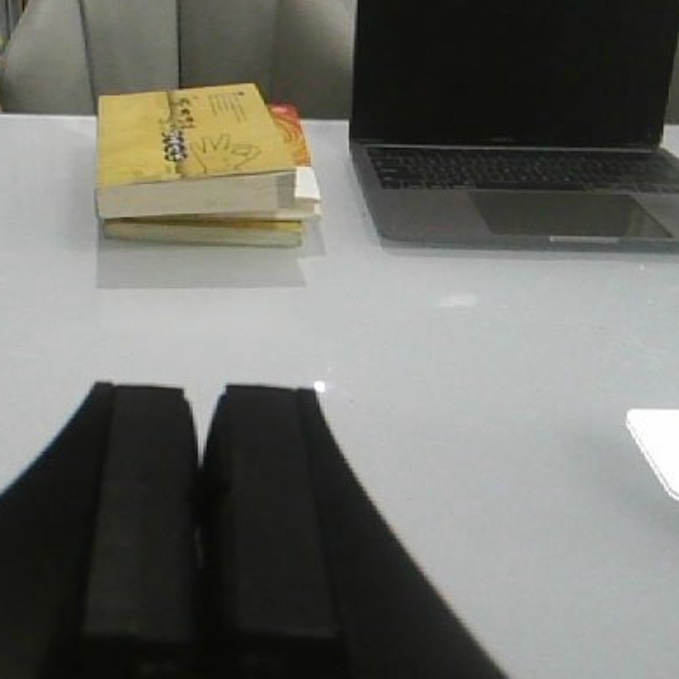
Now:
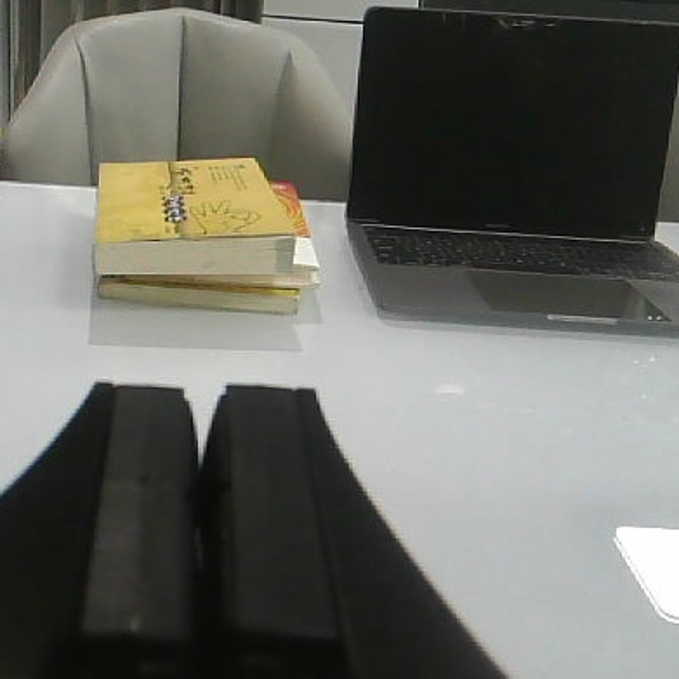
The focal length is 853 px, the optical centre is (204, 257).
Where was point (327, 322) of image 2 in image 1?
[330, 253]
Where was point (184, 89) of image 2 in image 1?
[183, 2]
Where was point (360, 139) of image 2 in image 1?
[361, 55]
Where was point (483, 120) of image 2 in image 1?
[488, 32]
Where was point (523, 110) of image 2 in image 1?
[529, 19]
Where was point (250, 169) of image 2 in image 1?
[250, 96]
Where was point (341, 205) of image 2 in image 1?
[344, 124]
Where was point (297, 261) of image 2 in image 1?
[299, 194]
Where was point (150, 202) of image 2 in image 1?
[150, 138]
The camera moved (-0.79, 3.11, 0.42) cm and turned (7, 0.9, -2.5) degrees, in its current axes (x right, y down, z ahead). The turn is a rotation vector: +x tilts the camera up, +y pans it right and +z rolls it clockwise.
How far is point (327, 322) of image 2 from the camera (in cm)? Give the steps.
Same point in image 1: (330, 253)
Lens distortion: small
With the camera's turn undone = (330, 253) rotated by (-7, -0.9, 2.5) degrees = (315, 363)
Parallax in y = 363 - 322 = 41 px
Pixels from centre = 363 - 257 = 106 px
Depth = (focal length * move down - pixels from centre * move ahead) / parallax = (853 * 3.11 - 106 * 0.42) / 41 = (2652.83 - 44.52) / 41 = 2608.31 / 41 = 63.6 cm
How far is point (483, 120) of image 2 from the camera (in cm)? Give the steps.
Same point in image 1: (488, 32)
Lens distortion: small
With the camera's turn undone = (488, 32) rotated by (-7, -0.9, 2.5) degrees = (474, 153)
Parallax in y = 153 - 120 = 33 px
Pixels from centre = 153 - 257 = -104 px
Depth = (focal length * move down - pixels from centre * move ahead) / parallax = (853 * 3.11 - (-104) * 0.42) / 33 = (2652.83 - (-43.68)) / 33 = 2696.51 / 33 = 81.7 cm
